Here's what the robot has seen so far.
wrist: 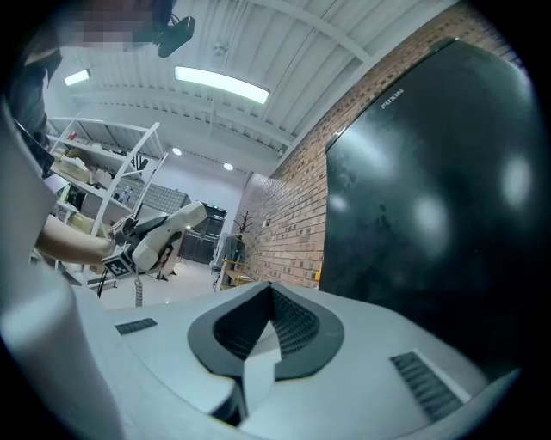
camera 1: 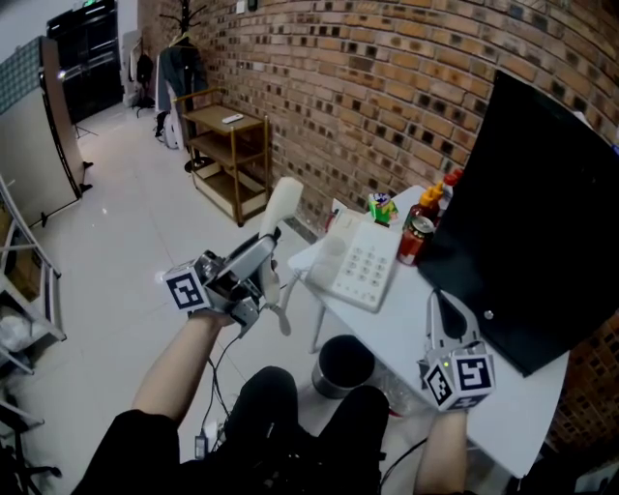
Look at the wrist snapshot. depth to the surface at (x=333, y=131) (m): 1.0
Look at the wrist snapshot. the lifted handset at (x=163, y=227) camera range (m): 0.2
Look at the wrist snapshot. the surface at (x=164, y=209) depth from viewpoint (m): 2.2
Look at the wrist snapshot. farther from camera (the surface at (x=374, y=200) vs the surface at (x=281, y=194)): surface at (x=281, y=194)
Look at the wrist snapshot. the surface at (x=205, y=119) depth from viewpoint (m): 1.9
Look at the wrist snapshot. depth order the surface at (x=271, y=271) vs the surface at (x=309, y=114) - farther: surface at (x=309, y=114)
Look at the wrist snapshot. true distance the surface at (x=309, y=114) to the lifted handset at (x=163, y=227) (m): 2.2
